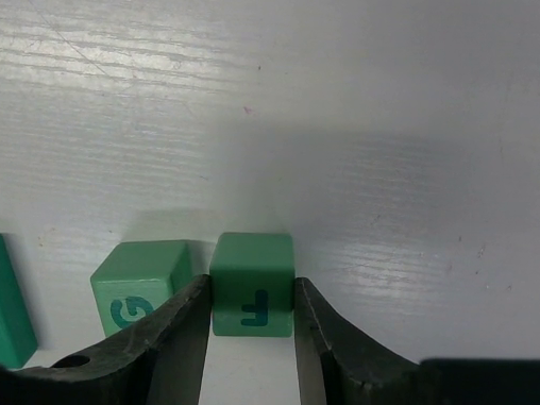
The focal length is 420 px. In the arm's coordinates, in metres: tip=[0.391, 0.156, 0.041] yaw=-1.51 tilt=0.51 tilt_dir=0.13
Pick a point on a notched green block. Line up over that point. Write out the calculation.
Notched green block: at (252, 265)
Spot straight below the gripper: (251, 286)
Offset right in the picture: about 0.000 m
Offset up in the picture: about 0.007 m
Picture right, in the arm's axes = (cos(yaw), sin(yaw)) = (cos(-1.51), sin(-1.51)) = (0.061, -0.998)
Picture up, in the arm's axes = (-sin(yaw), cos(yaw)) = (0.998, 0.061)
Move = offset right * picture right + offset up * picture up = 0.000 * (0.061, -0.998) + 0.007 * (0.998, 0.061) = (0.007, 0.000) m
Goal = tip + move = (0.391, 0.156) + (0.007, 0.000) = (0.398, 0.156) m
Distance to move = sqrt(0.007^2 + 0.000^2) = 0.007 m
Lined up before the move (within 0.02 m)? 0.007 < 0.02, so yes
